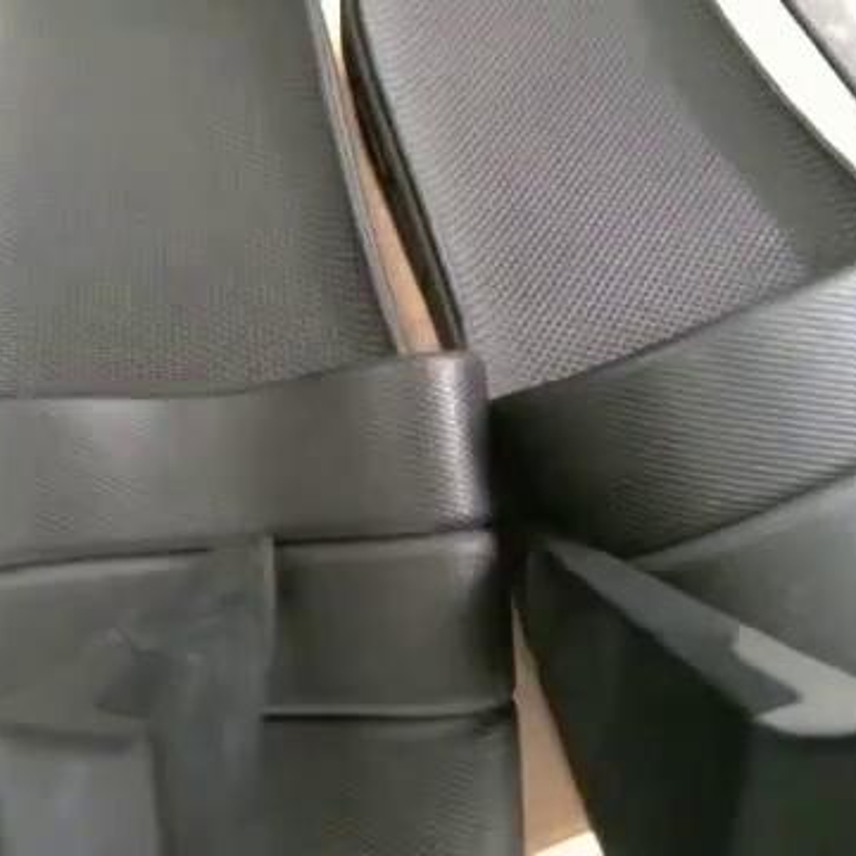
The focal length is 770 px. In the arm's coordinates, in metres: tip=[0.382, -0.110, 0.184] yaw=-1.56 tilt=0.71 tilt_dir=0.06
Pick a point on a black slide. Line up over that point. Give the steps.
Black slide: pixel (134, 438)
Where the gripper would land: (408, 561)
Error right in the image ~ -0.040 m
Error up in the image ~ 0.017 m
Image right, in the arm's axes = (cos(yaw), sin(yaw)) = (cos(-1.56), sin(-1.56)) = (0.011, -1.000)
Image up, in the arm's axes = (-sin(yaw), cos(yaw)) = (1.000, 0.011)
Move = error right * image right + error up * image up = -0.040 * (0.011, -1.000) + 0.017 * (1.000, 0.011) = (0.017, 0.040) m
New position = tip + move = (0.382, -0.110) + (0.017, 0.040) = (0.399, -0.070) m
Distance to move = sqrt(0.017**2 + 0.040**2) = 0.043 m
Lined up before moving (within 0.02 m)? 0.043 >= 0.02, so no
